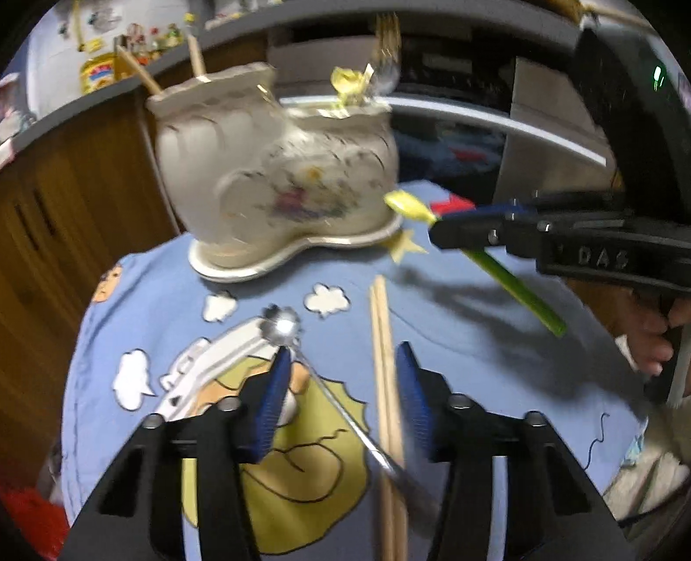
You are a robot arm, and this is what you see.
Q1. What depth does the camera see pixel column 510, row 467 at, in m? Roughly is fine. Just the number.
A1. 0.06

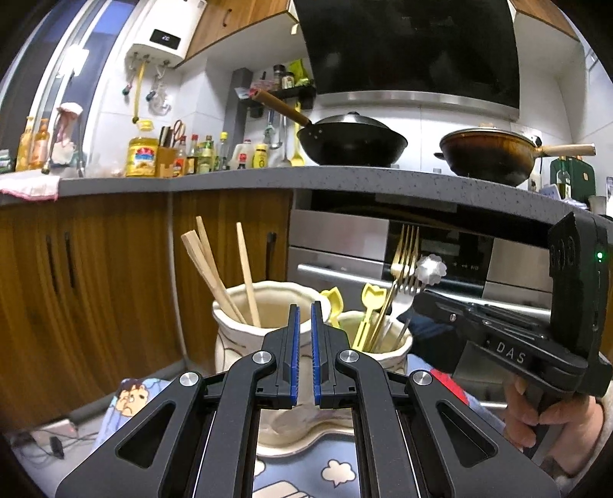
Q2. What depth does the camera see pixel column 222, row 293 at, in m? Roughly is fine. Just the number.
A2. 0.15

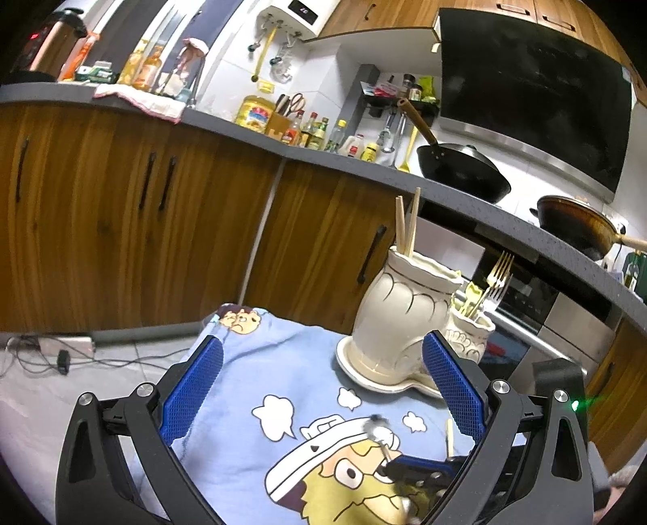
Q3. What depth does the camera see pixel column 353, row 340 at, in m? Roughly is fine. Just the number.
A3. 0.26

